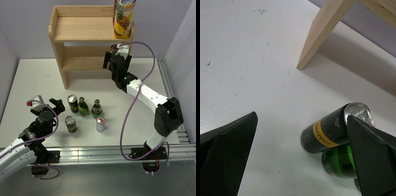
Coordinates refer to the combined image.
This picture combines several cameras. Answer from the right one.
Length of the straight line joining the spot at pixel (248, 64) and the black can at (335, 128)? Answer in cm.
23.1cm

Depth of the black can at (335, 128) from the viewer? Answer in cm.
21.9cm

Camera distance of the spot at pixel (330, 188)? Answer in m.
0.306m

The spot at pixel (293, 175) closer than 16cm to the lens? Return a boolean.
False

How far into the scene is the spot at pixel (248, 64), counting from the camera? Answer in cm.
34.5cm

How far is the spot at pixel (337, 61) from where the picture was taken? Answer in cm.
46.9cm

